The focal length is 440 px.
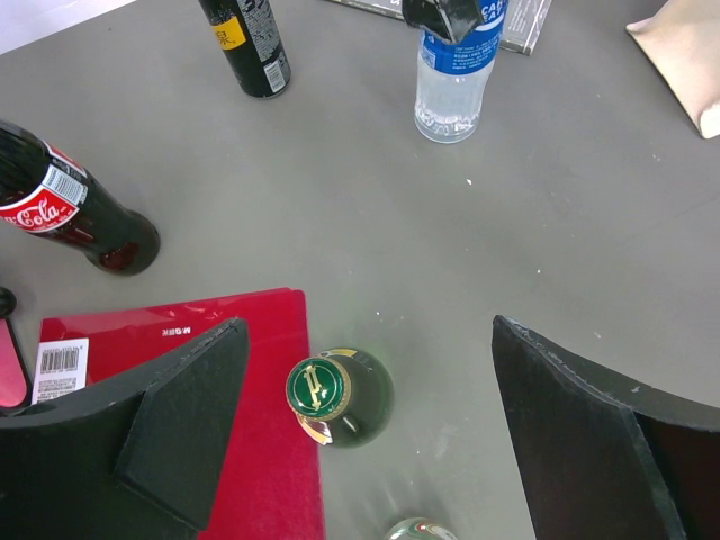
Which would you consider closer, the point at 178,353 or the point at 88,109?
the point at 178,353

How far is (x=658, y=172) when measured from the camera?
41.4 centimetres

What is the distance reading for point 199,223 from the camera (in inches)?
16.66

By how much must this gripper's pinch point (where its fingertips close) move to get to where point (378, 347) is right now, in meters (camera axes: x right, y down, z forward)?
(0.010, 0.046, 0.228)

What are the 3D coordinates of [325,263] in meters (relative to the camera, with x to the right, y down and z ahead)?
(-0.037, -0.006, 0.403)

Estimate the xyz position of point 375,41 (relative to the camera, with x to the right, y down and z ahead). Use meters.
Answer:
(0.010, -0.253, 0.481)

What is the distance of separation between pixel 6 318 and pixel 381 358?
13.45 inches

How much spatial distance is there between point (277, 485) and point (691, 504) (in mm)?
338

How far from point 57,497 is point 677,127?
53.6 cm

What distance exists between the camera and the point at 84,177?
31.3 cm

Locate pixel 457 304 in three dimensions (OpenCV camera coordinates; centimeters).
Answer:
(8.0, 2.9, 38.5)

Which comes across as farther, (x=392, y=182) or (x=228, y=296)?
(x=392, y=182)

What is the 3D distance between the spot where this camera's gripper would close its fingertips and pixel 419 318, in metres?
0.24

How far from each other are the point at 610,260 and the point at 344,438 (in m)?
0.28

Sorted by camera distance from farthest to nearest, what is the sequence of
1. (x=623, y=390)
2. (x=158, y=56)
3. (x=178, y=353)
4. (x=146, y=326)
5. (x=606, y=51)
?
(x=158, y=56) > (x=606, y=51) > (x=146, y=326) > (x=178, y=353) > (x=623, y=390)

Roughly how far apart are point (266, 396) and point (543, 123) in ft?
1.22

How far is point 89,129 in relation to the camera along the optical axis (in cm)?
46.5

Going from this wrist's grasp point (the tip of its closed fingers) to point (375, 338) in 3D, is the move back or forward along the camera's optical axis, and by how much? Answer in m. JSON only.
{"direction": "forward", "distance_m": 0.231}

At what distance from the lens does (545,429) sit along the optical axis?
103mm

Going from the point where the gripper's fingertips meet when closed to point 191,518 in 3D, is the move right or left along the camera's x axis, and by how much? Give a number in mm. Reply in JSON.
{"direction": "left", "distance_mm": 42}

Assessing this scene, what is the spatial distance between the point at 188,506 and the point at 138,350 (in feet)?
1.06

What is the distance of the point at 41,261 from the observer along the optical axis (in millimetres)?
419

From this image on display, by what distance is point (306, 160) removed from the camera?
438 mm

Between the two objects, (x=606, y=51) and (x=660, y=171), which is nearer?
(x=660, y=171)

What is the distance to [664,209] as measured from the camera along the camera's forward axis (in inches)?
15.83

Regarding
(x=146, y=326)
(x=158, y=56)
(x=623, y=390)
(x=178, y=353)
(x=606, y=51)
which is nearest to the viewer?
(x=623, y=390)

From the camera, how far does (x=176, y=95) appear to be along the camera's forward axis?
0.47 metres
